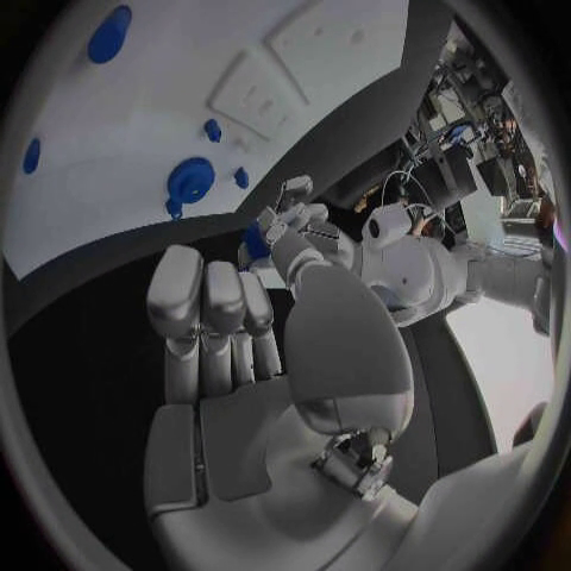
Prompt: The round blue disc seen at (x=190, y=181) and the surface at (x=154, y=145): which one is nearer to the camera? Answer in a sentence.
Response: Comparing how far the round blue disc seen at (x=190, y=181) and the surface at (x=154, y=145) are from the camera, the nearer is the surface at (x=154, y=145).

Prompt: What's the range from the camera to the surface at (x=207, y=117)? Tell me briefly.
Response: The depth of the surface at (x=207, y=117) is 11.0 centimetres.

Prompt: How long would a straight line from the surface at (x=163, y=204) to the surface at (x=154, y=145) be? Answer in a sentence.
Response: A string stretched from the surface at (x=163, y=204) to the surface at (x=154, y=145) would measure 8.4 centimetres.

